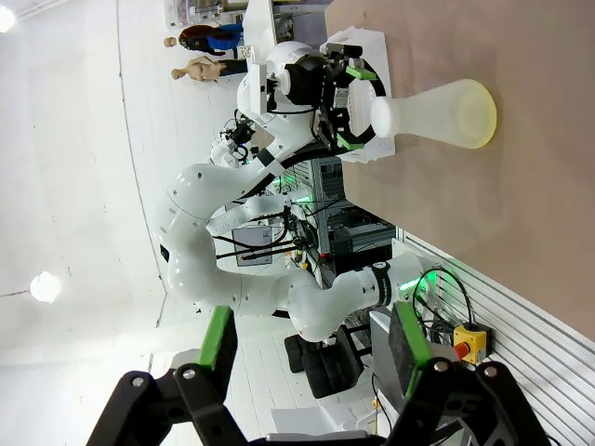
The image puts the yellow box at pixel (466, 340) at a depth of 26.1in.
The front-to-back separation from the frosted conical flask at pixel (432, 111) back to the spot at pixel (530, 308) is 5.9in.
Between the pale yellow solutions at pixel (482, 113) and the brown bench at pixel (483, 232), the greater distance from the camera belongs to the brown bench.
